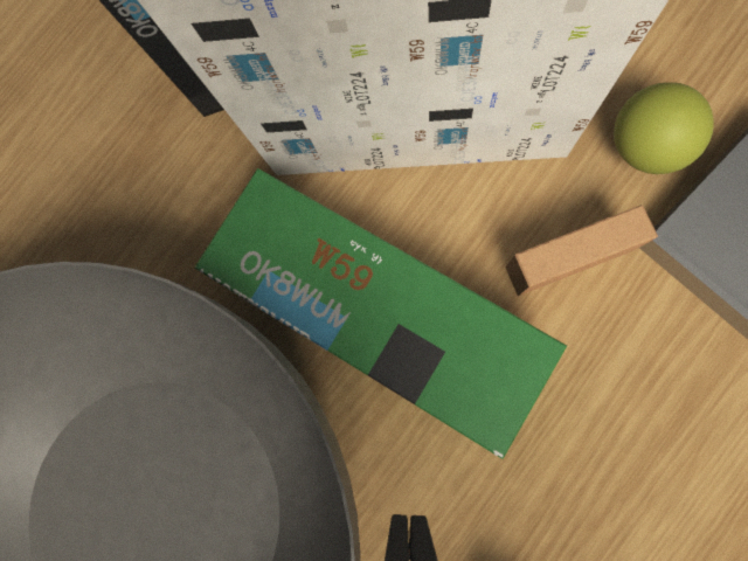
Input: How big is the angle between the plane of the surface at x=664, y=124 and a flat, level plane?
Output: 25 degrees
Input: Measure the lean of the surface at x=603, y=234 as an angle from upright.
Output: 90 degrees
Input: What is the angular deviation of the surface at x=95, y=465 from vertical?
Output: 90 degrees
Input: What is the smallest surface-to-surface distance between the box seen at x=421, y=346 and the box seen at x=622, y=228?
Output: 1.6 centimeters
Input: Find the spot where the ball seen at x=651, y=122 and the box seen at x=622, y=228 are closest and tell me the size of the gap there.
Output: 2.1 centimeters
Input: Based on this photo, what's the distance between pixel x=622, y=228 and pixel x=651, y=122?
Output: 4.7 centimeters
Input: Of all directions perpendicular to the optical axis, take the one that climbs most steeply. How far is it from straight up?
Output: 80 degrees
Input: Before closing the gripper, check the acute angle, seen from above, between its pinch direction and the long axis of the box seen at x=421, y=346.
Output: 29 degrees
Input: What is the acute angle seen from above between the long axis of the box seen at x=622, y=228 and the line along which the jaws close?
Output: 23 degrees
